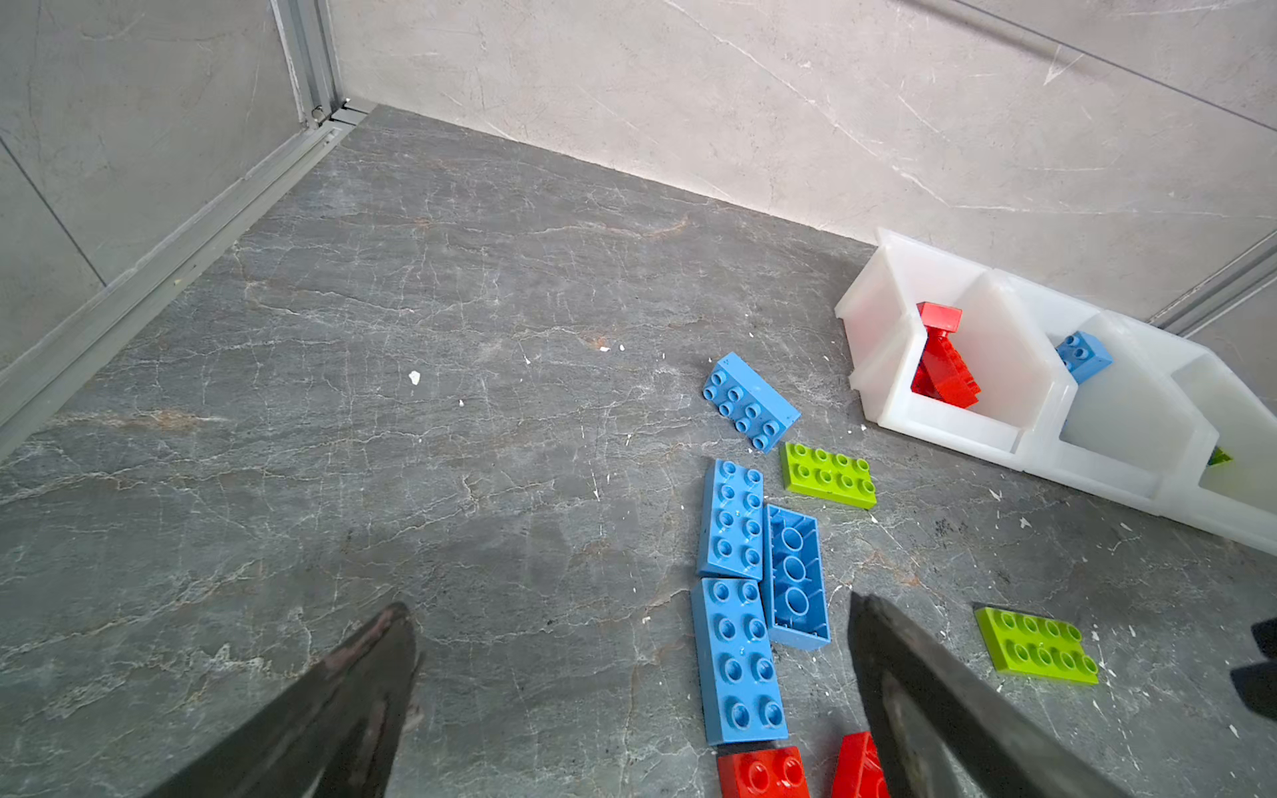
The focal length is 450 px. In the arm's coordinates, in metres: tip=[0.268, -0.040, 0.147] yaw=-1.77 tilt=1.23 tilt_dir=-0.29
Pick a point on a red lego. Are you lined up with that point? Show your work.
Red lego: pixel (760, 774)
Going straight down, the gripper lands at: (558, 734)
Error right in the picture ≈ 0.084 m
Error up in the picture ≈ -0.014 m
Picture right, in the arm's axes = (cos(yaw), sin(yaw)) = (cos(-1.77), sin(-1.77)) = (-0.198, -0.980)
Picture up, in the arm's axes = (-sin(yaw), cos(yaw)) = (0.980, -0.198)
Move = error right × picture right + error up × picture up = 0.084 × (-0.198, -0.980) + (-0.014) × (0.980, -0.198) = (-0.030, -0.080) m
Target = tip + move = (0.268, -0.040) + (-0.030, -0.080) = (0.238, -0.120) m
Length of the move = √((-0.030)² + (-0.080)²) = 0.085 m
Lined up (within 0.02 m)? 0.085 ≥ 0.02, so no
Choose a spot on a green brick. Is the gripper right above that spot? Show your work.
Green brick: pixel (1035, 646)
Going straight down, the gripper lands at: (558, 734)
Error right in the picture ≈ 0.280 m
Error up in the picture ≈ 0.043 m
Picture right, in the arm's axes = (cos(yaw), sin(yaw)) = (cos(-1.77), sin(-1.77)) = (-0.198, -0.980)
Picture up, in the arm's axes = (-sin(yaw), cos(yaw)) = (0.980, -0.198)
Move = error right × picture right + error up × picture up = 0.280 × (-0.198, -0.980) + 0.043 × (0.980, -0.198) = (-0.013, -0.283) m
Target = tip + move = (0.268, -0.040) + (-0.013, -0.283) = (0.255, -0.323) m
Length of the move = √((-0.013)² + (-0.283)²) = 0.283 m
Lined up (within 0.02 m)? 0.283 ≥ 0.02, so no
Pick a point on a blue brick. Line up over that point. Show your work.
Blue brick: pixel (733, 644)
Going straight down, the gripper lands at: (558, 734)
Error right in the picture ≈ 0.078 m
Error up in the picture ≈ 0.032 m
Picture right, in the arm's axes = (cos(yaw), sin(yaw)) = (cos(-1.77), sin(-1.77)) = (-0.198, -0.980)
Picture up, in the arm's axes = (-sin(yaw), cos(yaw)) = (0.980, -0.198)
Move = error right × picture right + error up × picture up = 0.078 × (-0.198, -0.980) + 0.032 × (0.980, -0.198) = (0.016, -0.083) m
Target = tip + move = (0.268, -0.040) + (0.016, -0.083) = (0.284, -0.123) m
Length of the move = √(0.016² + (-0.083)²) = 0.085 m
Already lined up (within 0.02 m)? 0.085 ≥ 0.02, so no
